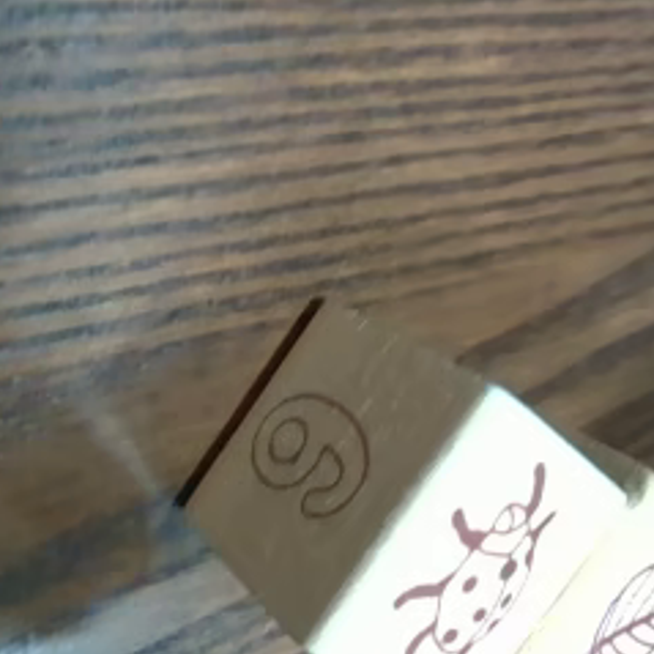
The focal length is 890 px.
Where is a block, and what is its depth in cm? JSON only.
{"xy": [400, 507], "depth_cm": 8.2}
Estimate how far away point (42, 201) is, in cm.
8.4
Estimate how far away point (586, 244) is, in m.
0.119
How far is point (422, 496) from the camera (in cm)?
8.2
